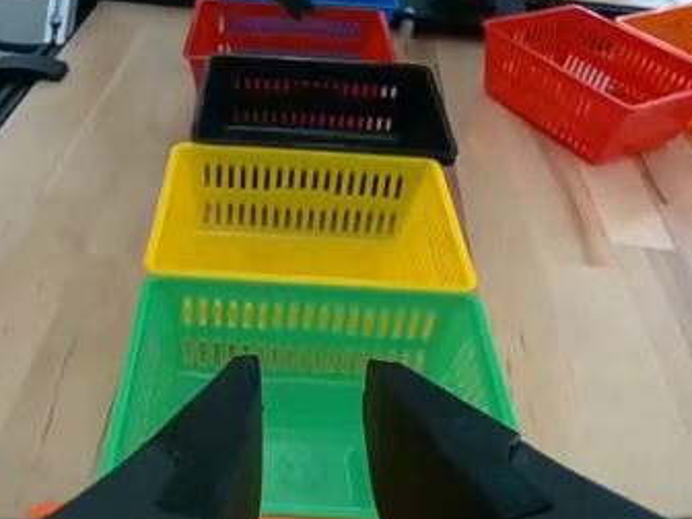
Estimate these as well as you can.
[request] Depth to the surface at (316,450), please. Use centimeters. No need to be exact.
[reply] Maybe 30 centimetres.
[request] From this vantage point, how far off is the surface at (396,15) in centimeters? No need to be exact.
[reply] That's 65 centimetres.
[request] Depth of the surface at (318,174) from the viewer in centimeters? No need to be exact.
[reply] About 39 centimetres from the camera.
[request] which of the surface at (651,427) and the surface at (664,194) does the camera see from farther away
[reply] The surface at (664,194) is further.
